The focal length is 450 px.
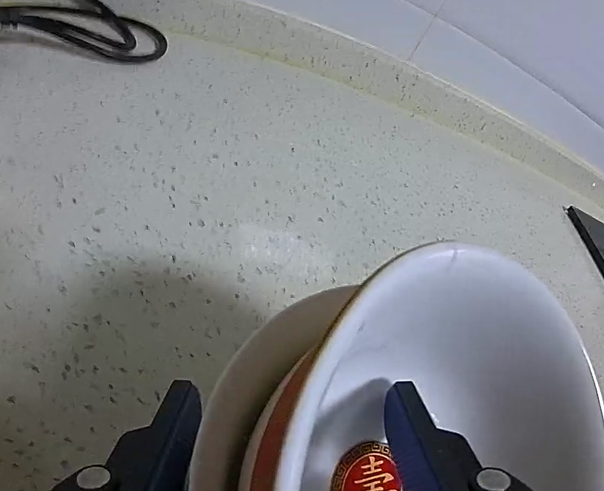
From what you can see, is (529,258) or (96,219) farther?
(529,258)

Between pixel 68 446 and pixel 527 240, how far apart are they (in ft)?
1.192

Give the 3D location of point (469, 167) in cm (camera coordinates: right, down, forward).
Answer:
(15.4, -7.2, 39.2)

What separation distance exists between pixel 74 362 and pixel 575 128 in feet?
1.823

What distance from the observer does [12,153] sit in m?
0.185

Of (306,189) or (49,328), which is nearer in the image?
(49,328)

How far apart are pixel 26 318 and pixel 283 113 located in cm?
22.5

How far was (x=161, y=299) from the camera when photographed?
0.173 m

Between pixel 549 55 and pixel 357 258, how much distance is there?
34.1 centimetres

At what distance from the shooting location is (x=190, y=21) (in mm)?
331

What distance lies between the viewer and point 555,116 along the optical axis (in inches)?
17.75

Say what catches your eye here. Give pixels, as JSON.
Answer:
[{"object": "top white bowl", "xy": [468, 355]}]

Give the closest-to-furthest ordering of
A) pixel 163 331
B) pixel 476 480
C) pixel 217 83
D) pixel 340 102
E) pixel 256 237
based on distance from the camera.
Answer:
pixel 476 480, pixel 163 331, pixel 256 237, pixel 217 83, pixel 340 102

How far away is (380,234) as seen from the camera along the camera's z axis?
266mm

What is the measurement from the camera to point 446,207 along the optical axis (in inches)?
12.74

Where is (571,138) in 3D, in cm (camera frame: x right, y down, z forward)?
(33.2, -13.6, 47.5)

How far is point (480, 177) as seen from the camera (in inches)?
15.33

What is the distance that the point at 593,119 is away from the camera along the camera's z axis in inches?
17.85
